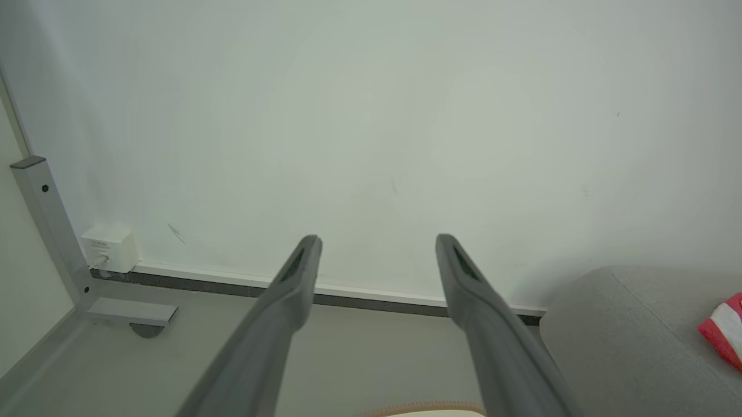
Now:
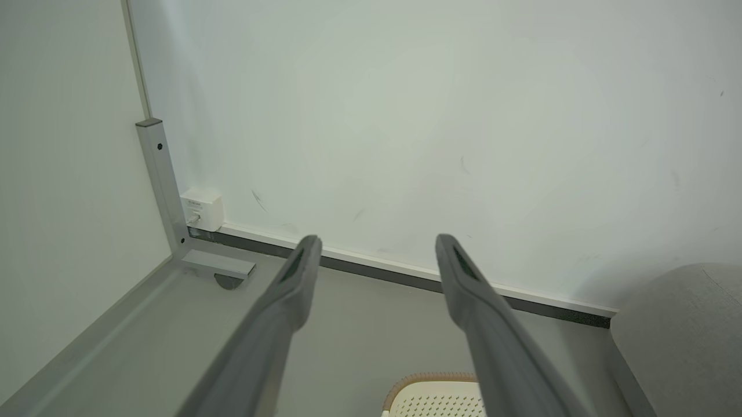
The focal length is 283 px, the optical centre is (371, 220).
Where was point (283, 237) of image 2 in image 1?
[211, 271]
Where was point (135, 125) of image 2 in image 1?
[10, 167]
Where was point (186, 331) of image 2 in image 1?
[99, 395]
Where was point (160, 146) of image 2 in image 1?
[45, 187]
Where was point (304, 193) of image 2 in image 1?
[229, 224]
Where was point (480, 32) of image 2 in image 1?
[398, 58]
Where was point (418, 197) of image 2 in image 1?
[352, 221]
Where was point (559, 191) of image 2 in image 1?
[484, 207]
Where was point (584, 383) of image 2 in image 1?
hidden
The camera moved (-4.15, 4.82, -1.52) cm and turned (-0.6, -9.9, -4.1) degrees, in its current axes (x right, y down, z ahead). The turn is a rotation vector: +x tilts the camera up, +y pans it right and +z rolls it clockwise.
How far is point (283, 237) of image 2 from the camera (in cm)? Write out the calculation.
Match in image 1: (211, 271)
Lens distortion: small
With the camera's turn undone = (211, 271) rotated by (0.6, 9.9, 4.1) degrees = (268, 255)
Parallax in y = 255 - 237 = 18 px
Pixels from centre = 255 - 220 = 35 px
Depth = (focal length · move down - pixels from centre · move ahead) / parallax = (283 · 4.82 - 35 · (-1.52)) / 18 = (1364.06 - (-53.2)) / 18 = 1417.26 / 18 = 78.7 cm
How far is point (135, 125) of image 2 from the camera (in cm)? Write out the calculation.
Match in image 1: (10, 167)
Lens distortion: too large to triangulate
Depth by eye ≈ 48.7 cm
